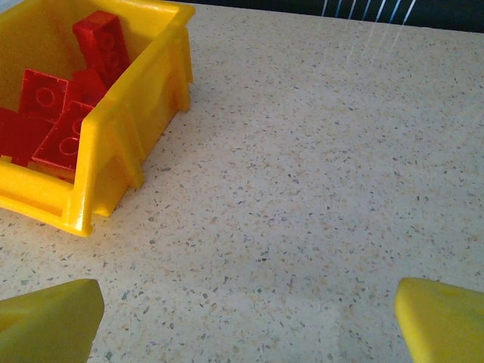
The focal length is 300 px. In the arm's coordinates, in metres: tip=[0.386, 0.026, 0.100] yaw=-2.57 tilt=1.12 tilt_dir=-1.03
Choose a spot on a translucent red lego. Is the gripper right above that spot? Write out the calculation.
Translucent red lego: pixel (98, 33)
Going straight down, the gripper lands at: (238, 344)
Gap right in the image ≈ -0.112 m
Gap up in the image ≈ 0.204 m
Image right, in the arm's axes = (cos(yaw), sin(yaw)) = (cos(-2.57), sin(-2.57)) = (-0.841, -0.541)
Image up, in the arm's axes = (-sin(yaw), cos(yaw)) = (0.541, -0.841)
Move = gap right * image right + gap up * image up = -0.112 * (-0.841, -0.541) + 0.204 * (0.541, -0.841) = (0.205, -0.111) m
Goal = tip + move = (0.386, 0.026) + (0.205, -0.111) = (0.591, -0.085) m
Distance to move = sqrt(0.205^2 + (-0.111)^2) = 0.233 m
Lined up (within 0.02 m)? 0.233 >= 0.02, so no
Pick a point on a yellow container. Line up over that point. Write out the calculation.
Yellow container: pixel (122, 130)
Going straight down, the gripper lands at: (238, 344)
Gap right in the image ≈ -0.070 m
Gap up in the image ≈ 0.101 m
Image right, in the arm's axes = (cos(yaw), sin(yaw)) = (cos(-2.57), sin(-2.57)) = (-0.841, -0.541)
Image up, in the arm's axes = (-sin(yaw), cos(yaw)) = (0.541, -0.841)
Move = gap right * image right + gap up * image up = -0.070 * (-0.841, -0.541) + 0.101 * (0.541, -0.841) = (0.114, -0.047) m
Goal = tip + move = (0.386, 0.026) + (0.114, -0.047) = (0.500, -0.021) m
Distance to move = sqrt(0.114^2 + (-0.047)^2) = 0.123 m
Lined up before the move (within 0.02 m)? 0.123 >= 0.02, so no
